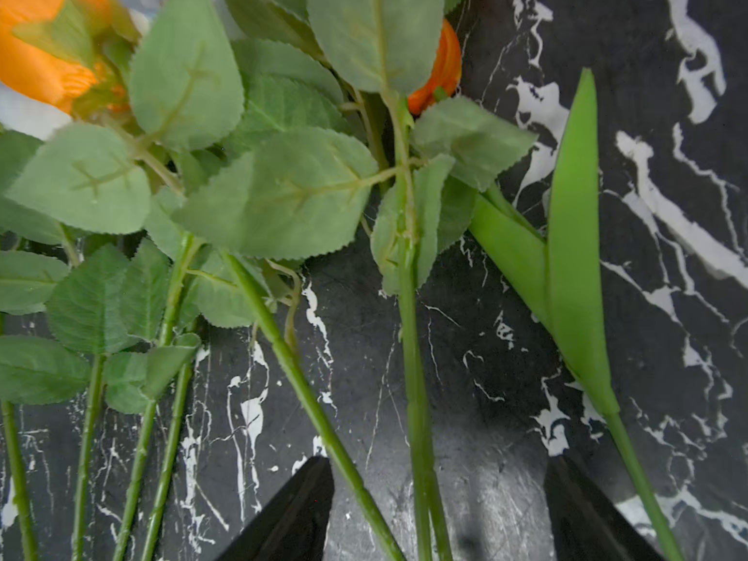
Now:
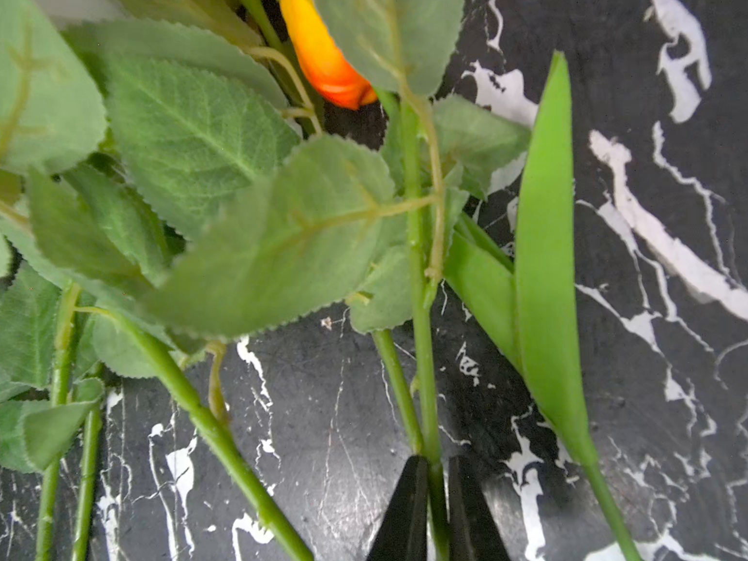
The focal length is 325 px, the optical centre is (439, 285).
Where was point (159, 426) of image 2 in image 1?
[237, 378]
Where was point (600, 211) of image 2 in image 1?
[625, 199]
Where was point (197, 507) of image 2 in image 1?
[263, 449]
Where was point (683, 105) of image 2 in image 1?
[700, 108]
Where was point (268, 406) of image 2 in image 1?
[329, 363]
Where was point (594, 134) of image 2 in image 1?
[621, 134]
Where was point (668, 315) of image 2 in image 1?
[686, 289]
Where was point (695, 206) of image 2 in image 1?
[711, 195]
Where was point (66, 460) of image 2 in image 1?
[159, 405]
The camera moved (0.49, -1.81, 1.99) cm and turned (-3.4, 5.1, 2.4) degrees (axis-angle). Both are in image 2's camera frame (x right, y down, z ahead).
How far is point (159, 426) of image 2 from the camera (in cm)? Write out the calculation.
Same point in image 1: (237, 378)
Lens distortion: small, but non-square pixels can throw off triangulation
Depth: about 14.5 cm
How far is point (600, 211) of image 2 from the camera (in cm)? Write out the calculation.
Same point in image 1: (625, 199)
Lens distortion: small
Without the rotation = (625, 199) rotated by (3.4, -5.1, -2.4) degrees = (587, 175)
Shift in y = 175 - 211 = -36 px
Pixels from centre = 175 - 285 = -110 px
Depth = (focal length * move down - pixels from centre * move ahead) / shift = (325 * (-1.81) - (-110) * 1.99) / (-36) = (-588.25 - (-218.9)) / (-36) = -369.35 / (-36) = 10.3 cm
